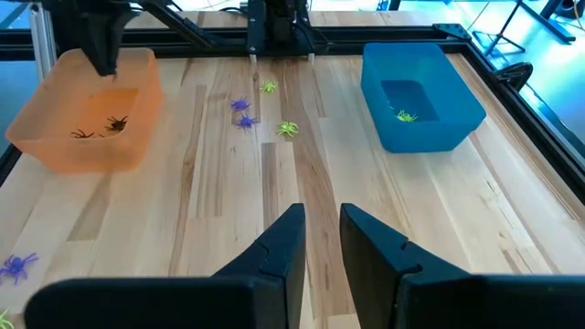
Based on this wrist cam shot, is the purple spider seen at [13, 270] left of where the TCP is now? yes
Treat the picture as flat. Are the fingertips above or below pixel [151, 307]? above
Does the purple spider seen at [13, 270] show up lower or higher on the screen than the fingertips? lower
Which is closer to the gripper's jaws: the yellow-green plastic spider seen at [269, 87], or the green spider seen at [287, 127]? the green spider
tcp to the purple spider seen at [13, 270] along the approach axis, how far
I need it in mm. ~144 mm
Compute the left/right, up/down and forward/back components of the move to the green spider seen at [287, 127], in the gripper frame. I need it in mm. left by 28 mm; down by 48 mm; forward by 337 mm
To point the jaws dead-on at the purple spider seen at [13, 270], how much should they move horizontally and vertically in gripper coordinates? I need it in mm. left by 300 mm; down by 149 mm
